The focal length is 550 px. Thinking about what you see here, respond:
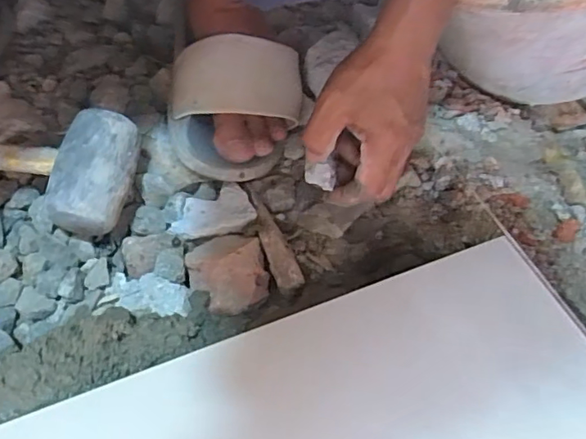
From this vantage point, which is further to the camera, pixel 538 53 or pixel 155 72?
pixel 155 72

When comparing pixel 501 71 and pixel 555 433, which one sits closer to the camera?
pixel 555 433

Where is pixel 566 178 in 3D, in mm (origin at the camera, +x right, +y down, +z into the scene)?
(226, -36, 505)

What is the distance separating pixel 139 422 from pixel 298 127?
29.4 cm

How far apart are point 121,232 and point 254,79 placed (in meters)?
0.17

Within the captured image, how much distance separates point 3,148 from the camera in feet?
1.28

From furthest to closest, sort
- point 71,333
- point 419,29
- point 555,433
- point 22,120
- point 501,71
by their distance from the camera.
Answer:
point 501,71 > point 22,120 > point 555,433 > point 419,29 > point 71,333

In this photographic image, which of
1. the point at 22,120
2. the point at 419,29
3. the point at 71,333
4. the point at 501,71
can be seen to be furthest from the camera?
the point at 501,71

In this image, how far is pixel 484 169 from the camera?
499 mm

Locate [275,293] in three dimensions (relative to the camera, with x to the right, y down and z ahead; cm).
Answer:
(-1.6, 5.6, 42.0)

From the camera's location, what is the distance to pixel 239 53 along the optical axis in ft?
1.53

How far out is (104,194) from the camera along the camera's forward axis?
1.258 feet

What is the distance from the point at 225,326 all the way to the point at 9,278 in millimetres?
180

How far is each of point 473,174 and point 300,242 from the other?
16.5 cm

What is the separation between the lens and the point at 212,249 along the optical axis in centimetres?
43.6

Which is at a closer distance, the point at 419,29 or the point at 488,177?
the point at 419,29

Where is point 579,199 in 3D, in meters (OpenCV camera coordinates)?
(0.231, -0.018, 0.494)

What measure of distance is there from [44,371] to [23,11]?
39.7 cm

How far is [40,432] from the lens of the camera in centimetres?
29.7

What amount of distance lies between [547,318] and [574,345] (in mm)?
23

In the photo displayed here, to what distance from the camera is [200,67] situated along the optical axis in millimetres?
473

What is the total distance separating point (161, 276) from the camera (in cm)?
40.4

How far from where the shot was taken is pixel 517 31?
1.461 feet
